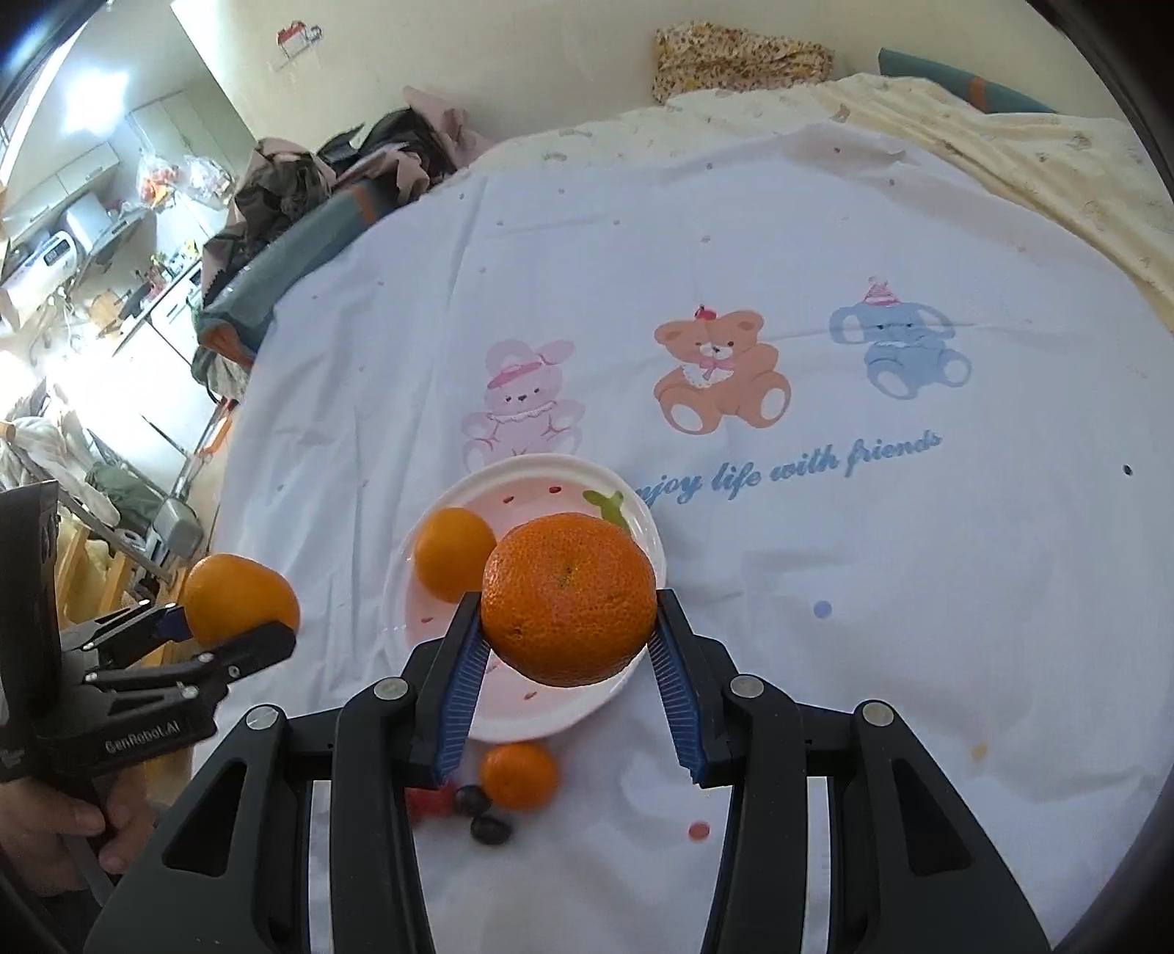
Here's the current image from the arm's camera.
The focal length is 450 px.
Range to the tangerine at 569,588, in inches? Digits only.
4.0
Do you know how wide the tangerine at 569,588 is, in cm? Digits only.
4.2
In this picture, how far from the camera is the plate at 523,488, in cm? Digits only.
33.5
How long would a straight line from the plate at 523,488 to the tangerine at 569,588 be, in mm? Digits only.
236
